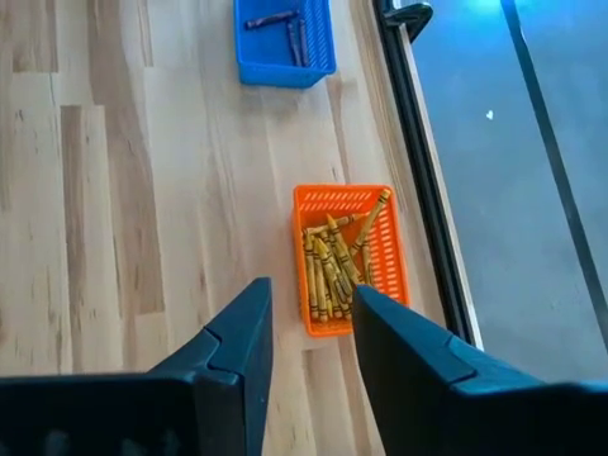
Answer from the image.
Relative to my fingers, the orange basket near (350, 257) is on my right.
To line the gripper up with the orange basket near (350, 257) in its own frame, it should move 6.5 centimeters to the right and 13.6 centimeters down.
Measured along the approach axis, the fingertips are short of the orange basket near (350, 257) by 32.5 centimeters.
